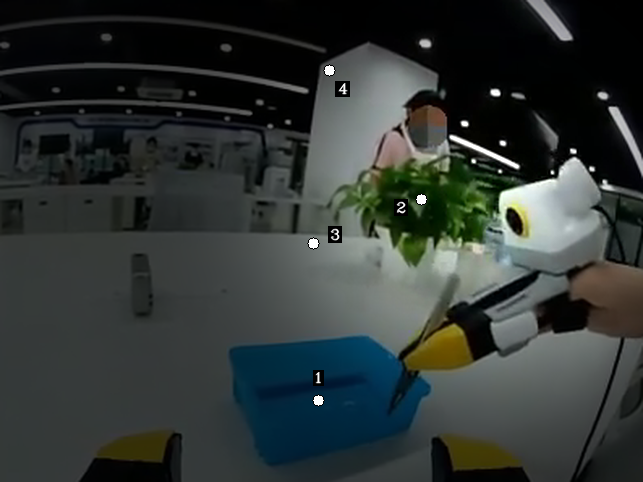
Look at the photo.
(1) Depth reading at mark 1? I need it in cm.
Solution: 33.0 cm
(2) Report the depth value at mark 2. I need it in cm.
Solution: 70.7 cm
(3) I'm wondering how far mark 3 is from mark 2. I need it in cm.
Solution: 53.0 cm
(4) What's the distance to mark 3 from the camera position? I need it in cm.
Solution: 116.8 cm
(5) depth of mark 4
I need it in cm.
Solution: 352.1 cm
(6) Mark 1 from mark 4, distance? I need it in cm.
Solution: 382.2 cm
